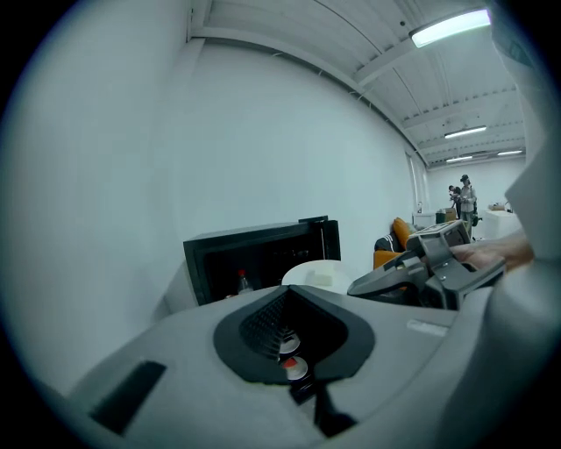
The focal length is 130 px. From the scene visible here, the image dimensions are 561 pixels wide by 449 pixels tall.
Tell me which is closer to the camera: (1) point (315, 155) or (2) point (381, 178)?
(1) point (315, 155)

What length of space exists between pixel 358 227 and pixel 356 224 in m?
0.055

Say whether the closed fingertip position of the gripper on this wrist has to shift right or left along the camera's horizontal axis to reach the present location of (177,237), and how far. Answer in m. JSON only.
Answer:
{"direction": "left", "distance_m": 0.511}

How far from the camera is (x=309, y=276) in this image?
23.3 cm

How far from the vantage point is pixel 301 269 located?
253 millimetres

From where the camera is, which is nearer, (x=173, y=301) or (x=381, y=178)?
(x=173, y=301)

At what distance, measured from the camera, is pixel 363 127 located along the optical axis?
135.6cm

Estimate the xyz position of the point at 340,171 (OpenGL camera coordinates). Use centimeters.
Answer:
(50.8, 45.2, -107.2)

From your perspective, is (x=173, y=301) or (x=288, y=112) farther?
(x=288, y=112)

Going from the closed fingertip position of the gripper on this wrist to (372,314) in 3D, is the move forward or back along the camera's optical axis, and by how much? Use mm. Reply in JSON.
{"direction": "back", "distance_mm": 53}

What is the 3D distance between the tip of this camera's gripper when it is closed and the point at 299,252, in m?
0.334

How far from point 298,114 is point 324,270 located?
1159 millimetres

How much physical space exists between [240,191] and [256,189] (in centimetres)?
9.1

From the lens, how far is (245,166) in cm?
70.2

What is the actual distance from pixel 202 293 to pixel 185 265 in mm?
422

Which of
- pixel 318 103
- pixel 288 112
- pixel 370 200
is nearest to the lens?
pixel 288 112

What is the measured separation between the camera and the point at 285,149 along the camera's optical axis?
823mm

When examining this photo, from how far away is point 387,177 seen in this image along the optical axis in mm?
1597

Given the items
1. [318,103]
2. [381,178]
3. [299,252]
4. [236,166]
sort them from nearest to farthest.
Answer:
1. [299,252]
2. [236,166]
3. [318,103]
4. [381,178]

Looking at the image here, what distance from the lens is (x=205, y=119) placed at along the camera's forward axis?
58.7 centimetres

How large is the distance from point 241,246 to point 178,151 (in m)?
0.657

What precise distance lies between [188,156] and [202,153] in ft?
0.248

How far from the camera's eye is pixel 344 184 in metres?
1.086

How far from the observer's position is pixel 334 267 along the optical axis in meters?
0.241

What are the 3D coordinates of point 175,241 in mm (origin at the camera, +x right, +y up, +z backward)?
(-511, -91, -528)

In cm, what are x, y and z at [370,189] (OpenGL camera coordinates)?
(98.4, 37.0, -131.3)

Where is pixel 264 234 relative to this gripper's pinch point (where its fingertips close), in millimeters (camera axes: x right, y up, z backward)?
(-54, 24, -216)
